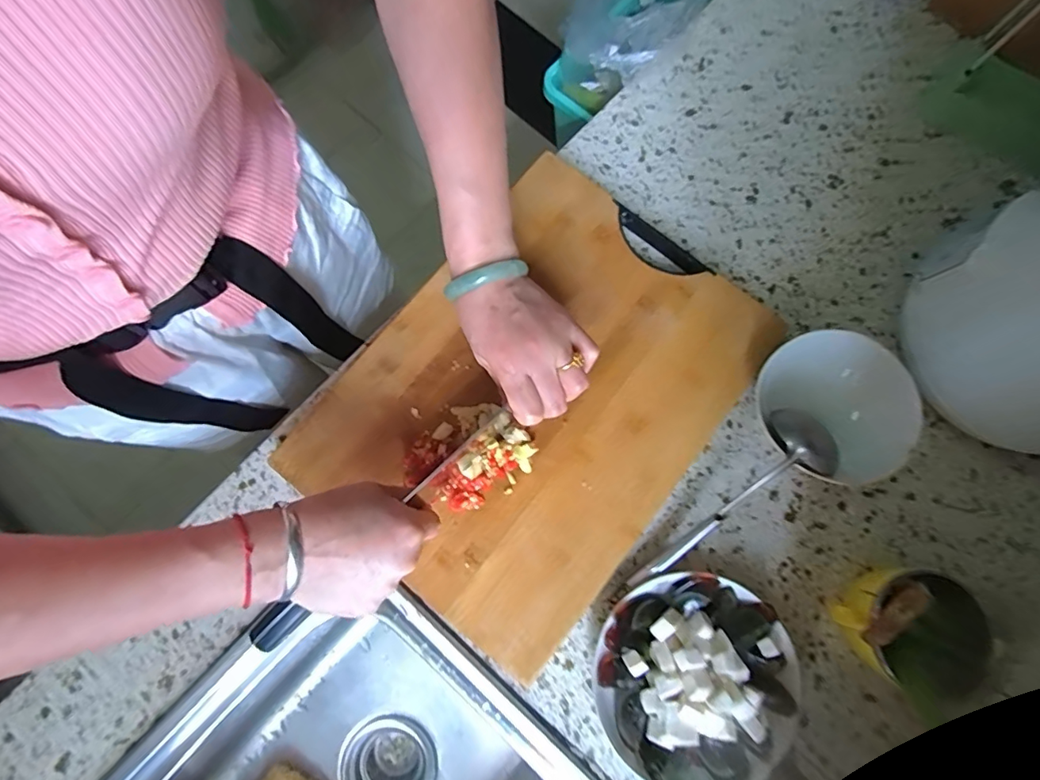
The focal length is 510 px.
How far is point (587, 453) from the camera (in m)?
0.451
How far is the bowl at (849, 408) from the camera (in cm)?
44.9
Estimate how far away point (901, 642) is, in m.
0.385
